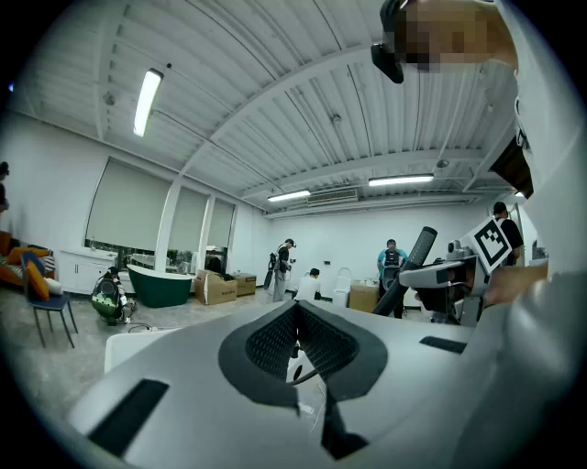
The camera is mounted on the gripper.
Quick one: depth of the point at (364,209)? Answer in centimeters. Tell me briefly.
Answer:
Around 336 centimeters.
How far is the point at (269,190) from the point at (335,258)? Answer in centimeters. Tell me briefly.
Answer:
239 centimeters
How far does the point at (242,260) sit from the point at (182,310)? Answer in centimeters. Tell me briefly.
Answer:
Approximately 217 centimeters.
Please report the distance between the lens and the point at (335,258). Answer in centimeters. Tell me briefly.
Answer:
Roughly 356 centimeters.
